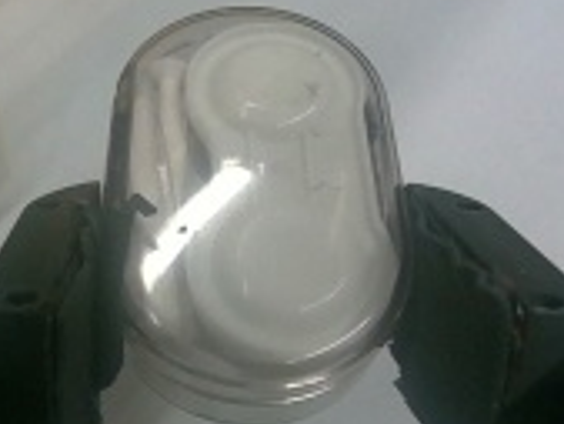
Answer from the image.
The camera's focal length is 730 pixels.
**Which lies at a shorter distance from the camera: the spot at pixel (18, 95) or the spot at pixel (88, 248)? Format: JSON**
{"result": "spot at pixel (88, 248)"}

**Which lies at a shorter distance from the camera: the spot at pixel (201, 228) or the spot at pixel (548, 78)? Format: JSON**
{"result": "spot at pixel (201, 228)"}

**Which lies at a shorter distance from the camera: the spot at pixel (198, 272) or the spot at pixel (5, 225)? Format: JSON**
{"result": "spot at pixel (198, 272)"}

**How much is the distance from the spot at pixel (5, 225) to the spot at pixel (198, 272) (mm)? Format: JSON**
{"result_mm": 111}

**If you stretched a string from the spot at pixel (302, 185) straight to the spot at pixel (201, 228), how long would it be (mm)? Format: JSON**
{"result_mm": 13}

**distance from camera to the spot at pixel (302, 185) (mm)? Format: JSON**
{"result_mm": 87}

